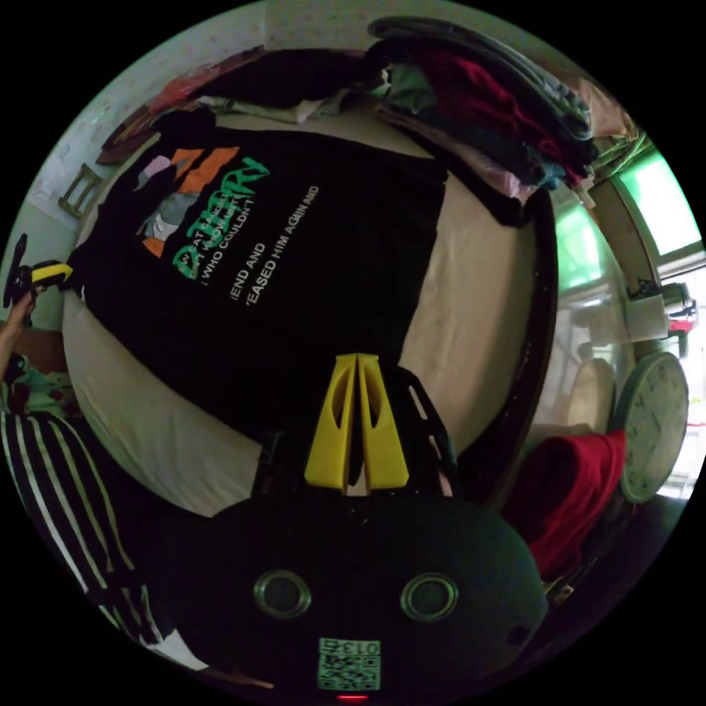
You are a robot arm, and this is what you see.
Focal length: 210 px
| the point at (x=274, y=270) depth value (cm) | 20 |
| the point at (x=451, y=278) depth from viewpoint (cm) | 23 |
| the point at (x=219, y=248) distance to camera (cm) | 20 |
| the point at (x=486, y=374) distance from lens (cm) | 23 |
